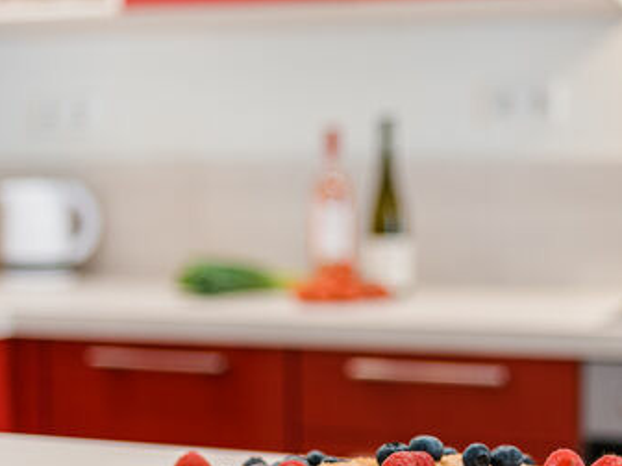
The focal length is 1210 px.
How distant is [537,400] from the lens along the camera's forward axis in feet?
6.94

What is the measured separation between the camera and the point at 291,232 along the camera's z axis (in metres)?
2.97

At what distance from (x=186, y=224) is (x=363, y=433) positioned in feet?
3.29

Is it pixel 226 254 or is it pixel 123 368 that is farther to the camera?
pixel 226 254

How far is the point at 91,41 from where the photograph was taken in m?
3.14

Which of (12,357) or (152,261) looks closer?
(12,357)

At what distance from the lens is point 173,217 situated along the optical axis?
10.1 ft

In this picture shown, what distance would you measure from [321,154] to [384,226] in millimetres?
278

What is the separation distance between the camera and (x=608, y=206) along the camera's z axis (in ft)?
8.82

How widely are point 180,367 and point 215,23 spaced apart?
2.91ft

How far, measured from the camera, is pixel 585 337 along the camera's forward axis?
2.06 m

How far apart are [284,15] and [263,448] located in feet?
3.11

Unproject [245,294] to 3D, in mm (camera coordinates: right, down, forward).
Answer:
(-142, 135, 2633)

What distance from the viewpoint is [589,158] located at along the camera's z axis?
107 inches

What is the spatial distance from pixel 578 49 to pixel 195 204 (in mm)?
1019

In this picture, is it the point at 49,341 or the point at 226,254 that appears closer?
the point at 49,341

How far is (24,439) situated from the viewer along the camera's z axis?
4.24ft

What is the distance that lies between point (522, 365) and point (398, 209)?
0.76 metres

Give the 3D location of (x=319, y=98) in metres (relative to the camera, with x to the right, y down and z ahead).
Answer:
(0.02, -0.33, 2.94)

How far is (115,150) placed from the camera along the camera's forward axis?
3130mm

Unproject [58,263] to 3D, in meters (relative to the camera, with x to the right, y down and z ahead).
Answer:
(-0.61, 0.07, 2.96)
